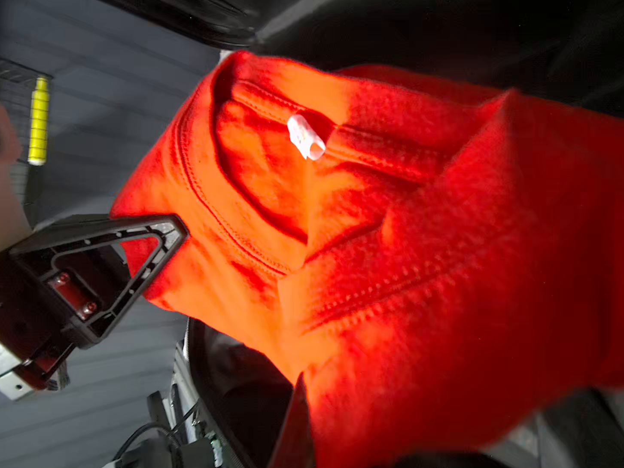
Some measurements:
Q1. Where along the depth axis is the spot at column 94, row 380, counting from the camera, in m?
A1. 0.666 m

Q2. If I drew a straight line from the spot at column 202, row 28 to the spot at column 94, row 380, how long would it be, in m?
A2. 0.721 m

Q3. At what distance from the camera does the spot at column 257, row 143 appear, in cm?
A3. 15.0 cm

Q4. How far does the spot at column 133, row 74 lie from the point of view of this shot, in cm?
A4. 59.8 cm

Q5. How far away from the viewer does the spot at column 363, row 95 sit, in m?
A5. 0.109 m

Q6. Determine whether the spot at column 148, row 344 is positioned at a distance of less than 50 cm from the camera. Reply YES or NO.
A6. NO

